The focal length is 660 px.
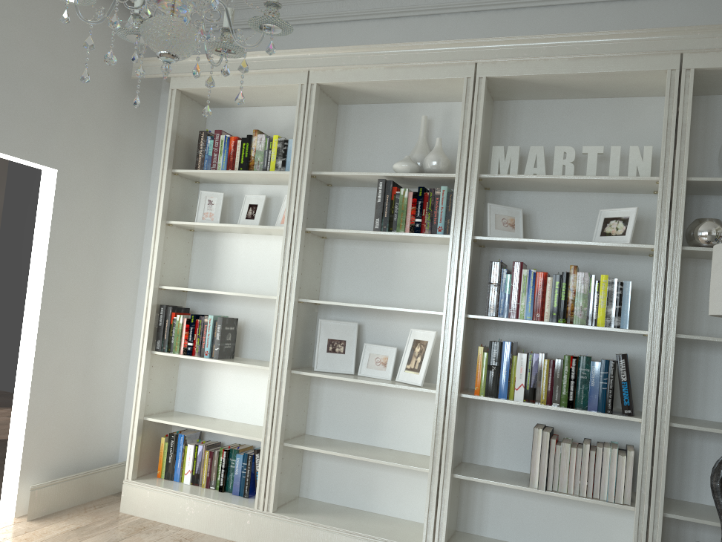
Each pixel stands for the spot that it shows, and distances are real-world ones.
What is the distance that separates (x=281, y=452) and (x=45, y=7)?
9.24 feet

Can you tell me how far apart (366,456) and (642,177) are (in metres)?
2.00

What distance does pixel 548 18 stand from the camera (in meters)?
3.72

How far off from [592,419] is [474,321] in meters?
0.80

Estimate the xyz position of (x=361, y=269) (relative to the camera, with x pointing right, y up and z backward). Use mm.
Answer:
(4, 11, -3984)

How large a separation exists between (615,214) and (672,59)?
766 mm

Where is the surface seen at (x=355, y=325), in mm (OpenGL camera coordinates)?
(-35, -322, -3878)

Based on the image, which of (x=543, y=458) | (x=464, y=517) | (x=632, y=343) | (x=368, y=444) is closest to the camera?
(x=543, y=458)

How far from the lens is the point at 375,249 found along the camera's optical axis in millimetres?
3964

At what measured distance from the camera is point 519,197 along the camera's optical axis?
3687 millimetres

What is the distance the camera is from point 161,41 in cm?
170

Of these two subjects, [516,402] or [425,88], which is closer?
[516,402]

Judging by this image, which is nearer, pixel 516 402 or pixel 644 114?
pixel 516 402

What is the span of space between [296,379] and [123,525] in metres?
1.29

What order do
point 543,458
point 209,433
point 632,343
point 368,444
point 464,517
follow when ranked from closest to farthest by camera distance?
1. point 543,458
2. point 632,343
3. point 464,517
4. point 368,444
5. point 209,433

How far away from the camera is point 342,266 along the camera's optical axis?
4029 mm

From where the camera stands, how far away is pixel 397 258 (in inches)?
154

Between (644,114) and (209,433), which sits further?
(209,433)

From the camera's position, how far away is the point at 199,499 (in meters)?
3.79

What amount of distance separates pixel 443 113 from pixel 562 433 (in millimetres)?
1922

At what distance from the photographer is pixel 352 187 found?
4.05m

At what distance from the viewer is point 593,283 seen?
3234 mm

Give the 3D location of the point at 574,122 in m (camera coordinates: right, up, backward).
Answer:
(1.17, 0.82, -3.62)
